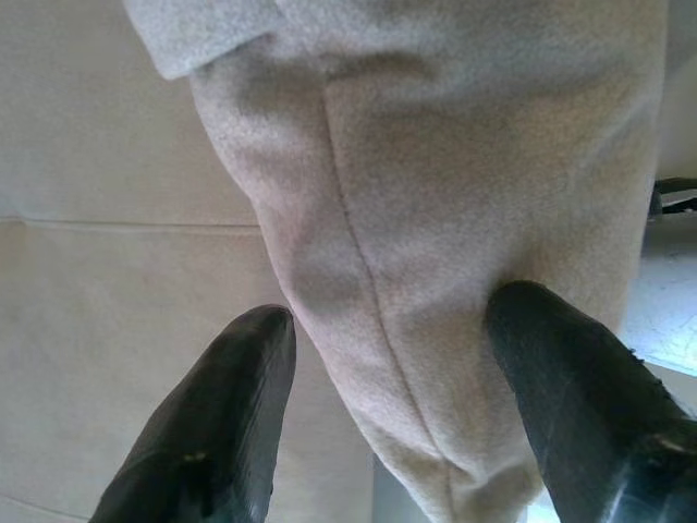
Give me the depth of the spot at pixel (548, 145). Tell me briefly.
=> It's roughly 88 mm from the lens.
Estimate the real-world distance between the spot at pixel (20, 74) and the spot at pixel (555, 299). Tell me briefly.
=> Roughly 378 mm.
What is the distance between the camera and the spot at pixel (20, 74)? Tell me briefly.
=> 309 mm, roughly.
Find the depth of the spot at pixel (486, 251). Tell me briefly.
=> I'd say 92 mm.
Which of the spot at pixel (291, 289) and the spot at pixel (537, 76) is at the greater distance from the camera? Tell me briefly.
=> The spot at pixel (291, 289) is further away.
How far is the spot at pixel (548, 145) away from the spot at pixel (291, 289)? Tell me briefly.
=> I get 65 mm.
